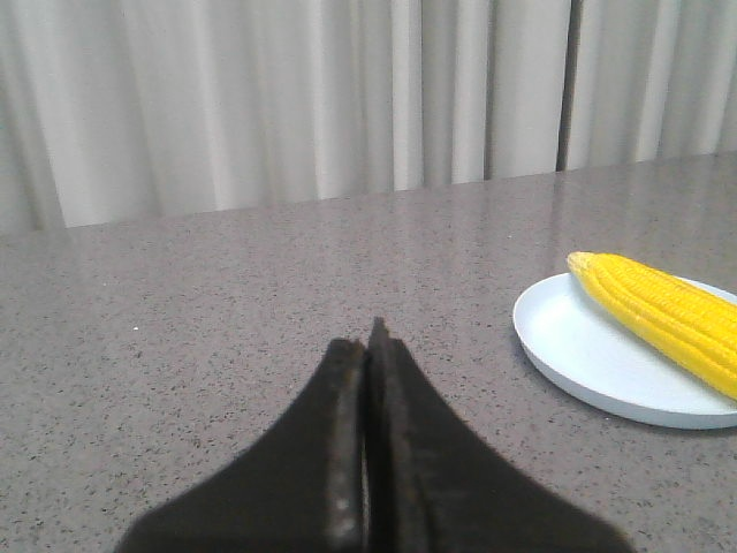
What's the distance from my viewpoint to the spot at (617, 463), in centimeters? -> 31.4
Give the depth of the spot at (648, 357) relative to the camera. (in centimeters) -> 39.7
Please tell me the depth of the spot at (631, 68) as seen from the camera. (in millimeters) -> 809
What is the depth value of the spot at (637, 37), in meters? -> 0.789
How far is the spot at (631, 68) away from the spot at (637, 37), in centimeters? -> 4.2
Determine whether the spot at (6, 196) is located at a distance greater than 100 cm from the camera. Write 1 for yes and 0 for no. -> 0
